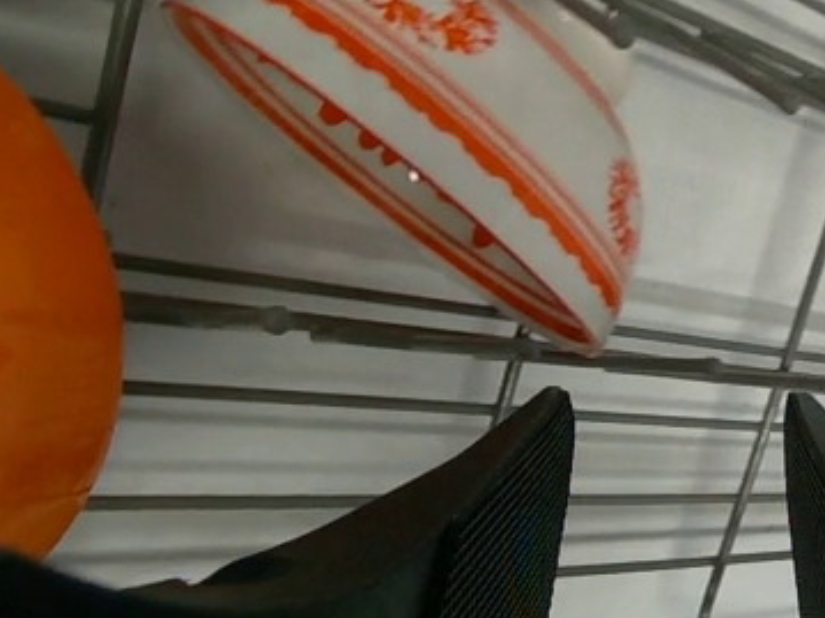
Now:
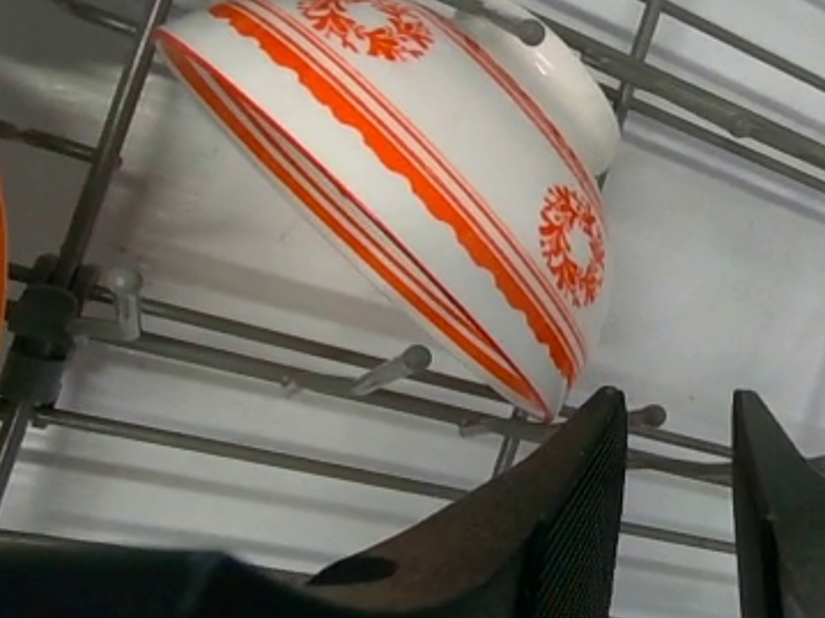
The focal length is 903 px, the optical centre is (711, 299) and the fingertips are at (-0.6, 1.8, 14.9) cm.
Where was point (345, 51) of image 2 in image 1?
[424, 47]
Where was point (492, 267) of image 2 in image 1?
[578, 253]
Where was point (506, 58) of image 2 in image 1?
[555, 28]
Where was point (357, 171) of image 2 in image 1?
[460, 178]
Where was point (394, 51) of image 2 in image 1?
[468, 43]
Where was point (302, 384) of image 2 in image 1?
[308, 328]
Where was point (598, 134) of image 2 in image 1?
[620, 80]
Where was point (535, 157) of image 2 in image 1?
[600, 138]
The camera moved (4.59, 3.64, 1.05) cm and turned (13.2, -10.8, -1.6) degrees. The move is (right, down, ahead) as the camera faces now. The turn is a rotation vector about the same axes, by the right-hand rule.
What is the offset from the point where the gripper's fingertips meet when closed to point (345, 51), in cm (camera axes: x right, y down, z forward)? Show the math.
In image 1: (424, 47)
Lens distortion: small
Without the rotation = (424, 47) rotated by (-13.2, 10.8, 1.6) degrees = (614, 262)
Disparity in x = 614 - 345 = 269 px
Pixels from centre = 614 - 711 = -97 px
Depth = (focal length * move right - pixels from centre * move ahead) / disparity = (903 * 4.59 - (-97) * 1.05) / 269 = (4144.77 - (-101.85)) / 269 = 4246.62 / 269 = 15.8 cm
Right of the camera = (x - centre x) * depth / focal length = (345 - 711) * 15.8 / 903 = -6.4 cm
Down from the camera = (y - centre y) * depth / focal length = (51 - 299) * 15.8 / 903 = -4.3 cm
Offset = (right, down, depth) - fingertips = (-6.4, -4.3, 15.8) - (-0.6, 1.8, 14.9) = (-5.8, -6.1, 0.9) cm
Between the fingers? no
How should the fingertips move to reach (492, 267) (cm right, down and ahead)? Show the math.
In image 1: (578, 253)
Lens distortion: small
Without the rotation = (578, 253) rotated by (-13.2, 10.8, 1.6) degrees = (748, 462)
Disparity in x = 748 - 492 = 256 px
Pixels from centre = 748 - 711 = 37 px
Depth = (focal length * move right - pixels from centre * move ahead) / disparity = (903 * 4.59 - 37 * 1.05) / 256 = (4144.77 - 38.85) / 256 = 4105.92 / 256 = 16.0 cm
Right of the camera = (x - centre x) * depth / focal length = (492 - 711) * 16.0 / 903 = -3.9 cm
Down from the camera = (y - centre y) * depth / focal length = (267 - 299) * 16.0 / 903 = -0.6 cm
Offset = (right, down, depth) - fingertips = (-3.9, -0.6, 16.0) - (-0.6, 1.8, 14.9) = (-3.3, -2.4, 1.1) cm
Between the fingers? no
